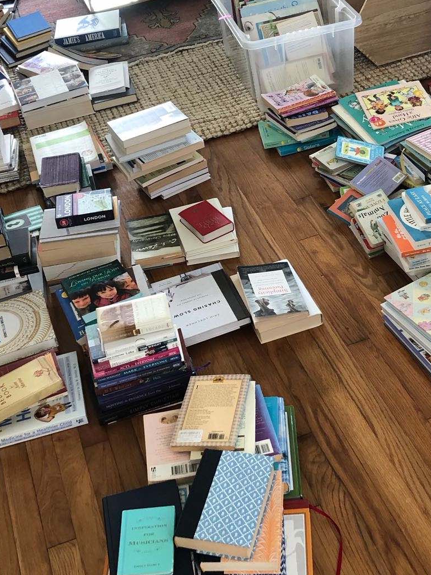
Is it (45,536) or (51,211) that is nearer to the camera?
(45,536)

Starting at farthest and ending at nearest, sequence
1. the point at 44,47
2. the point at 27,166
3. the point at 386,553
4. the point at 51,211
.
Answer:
the point at 44,47 > the point at 27,166 > the point at 51,211 > the point at 386,553

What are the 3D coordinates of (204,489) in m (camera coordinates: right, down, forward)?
(-0.02, 0.39, 1.63)

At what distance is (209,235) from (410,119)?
77 cm

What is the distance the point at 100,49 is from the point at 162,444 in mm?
2158

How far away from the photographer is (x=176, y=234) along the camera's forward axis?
7.86 ft

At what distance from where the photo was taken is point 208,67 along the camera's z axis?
325 cm

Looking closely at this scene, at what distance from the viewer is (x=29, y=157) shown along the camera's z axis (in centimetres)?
293

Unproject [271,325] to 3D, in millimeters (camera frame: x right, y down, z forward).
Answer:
(142, 95, 2087)

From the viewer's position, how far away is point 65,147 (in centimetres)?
272

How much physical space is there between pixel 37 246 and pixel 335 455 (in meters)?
1.01

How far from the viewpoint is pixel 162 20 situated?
11.9 ft

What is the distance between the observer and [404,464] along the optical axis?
1.78m

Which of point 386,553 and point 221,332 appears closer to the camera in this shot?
point 386,553

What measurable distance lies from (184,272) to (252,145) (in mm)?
695

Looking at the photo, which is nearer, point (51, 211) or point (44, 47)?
point (51, 211)

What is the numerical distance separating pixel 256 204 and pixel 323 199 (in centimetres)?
21

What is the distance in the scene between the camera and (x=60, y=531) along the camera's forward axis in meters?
1.78

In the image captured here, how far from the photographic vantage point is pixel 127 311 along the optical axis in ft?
6.46

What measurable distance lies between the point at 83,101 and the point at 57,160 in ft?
2.14

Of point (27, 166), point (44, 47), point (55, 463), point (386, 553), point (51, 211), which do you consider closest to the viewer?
point (386, 553)

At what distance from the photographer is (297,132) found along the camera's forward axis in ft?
8.84

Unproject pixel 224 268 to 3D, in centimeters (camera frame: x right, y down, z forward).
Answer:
(3, -6, 235)
